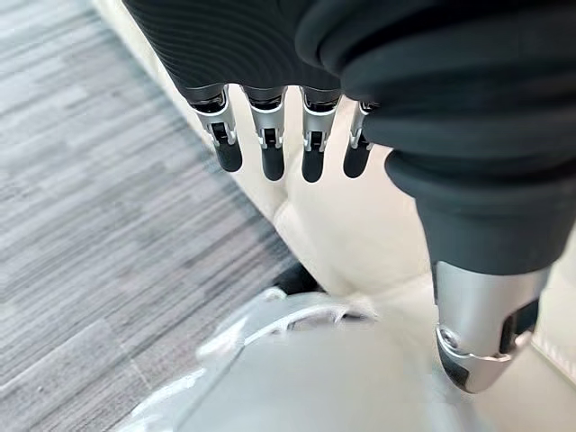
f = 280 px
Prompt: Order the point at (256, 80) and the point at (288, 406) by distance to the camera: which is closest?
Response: The point at (256, 80)

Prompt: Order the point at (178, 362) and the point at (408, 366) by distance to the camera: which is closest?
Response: The point at (408, 366)

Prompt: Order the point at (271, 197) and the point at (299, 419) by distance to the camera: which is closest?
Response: The point at (299, 419)

